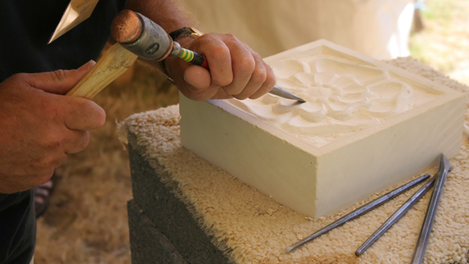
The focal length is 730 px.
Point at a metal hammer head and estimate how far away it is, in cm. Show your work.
Position in the image: (141, 36)
Opposite edges: (114, 19), (169, 52)
Apparent size = √((169 − 114)² + (52 − 19)²) = 64 px
Physical size ≈ 5.8 cm
Depth = focal length × physical size / apparent size = 730 × 5.8 / 64 = 66.2 cm
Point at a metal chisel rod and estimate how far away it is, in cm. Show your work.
Position in the image: (359, 211)
Opposite edges: (286, 250), (429, 174)
Apparent size = √((429 − 286)² + (250 − 174)²) = 162 px
Physical size ≈ 18.2 cm
Depth = focal length × physical size / apparent size = 730 × 18.2 / 162 = 82.0 cm
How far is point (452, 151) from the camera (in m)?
0.92
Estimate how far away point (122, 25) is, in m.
0.64
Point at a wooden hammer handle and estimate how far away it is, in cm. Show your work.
Position in the image: (104, 71)
Opposite edges: (71, 95), (129, 51)
Apparent size = √((129 − 71)² + (95 − 51)²) = 73 px
Physical size ≈ 6.9 cm
Depth = focal length × physical size / apparent size = 730 × 6.9 / 73 = 69.0 cm
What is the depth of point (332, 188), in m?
0.80
